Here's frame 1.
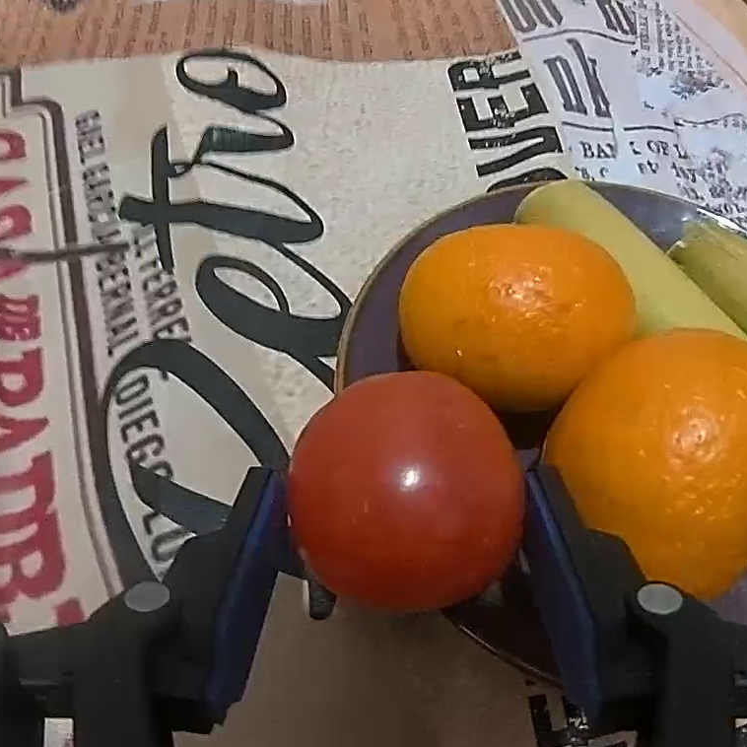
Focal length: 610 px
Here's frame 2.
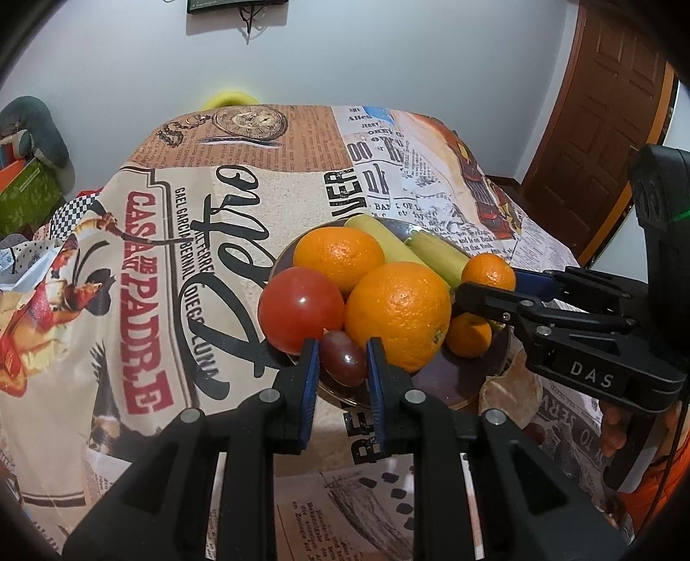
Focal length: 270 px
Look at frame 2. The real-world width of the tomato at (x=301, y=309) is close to 1.8 inches.
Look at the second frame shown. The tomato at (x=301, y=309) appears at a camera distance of 5.0 inches.
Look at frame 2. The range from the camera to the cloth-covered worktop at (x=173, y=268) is 8.0 inches.
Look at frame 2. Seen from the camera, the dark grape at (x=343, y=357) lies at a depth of 4.5 inches.
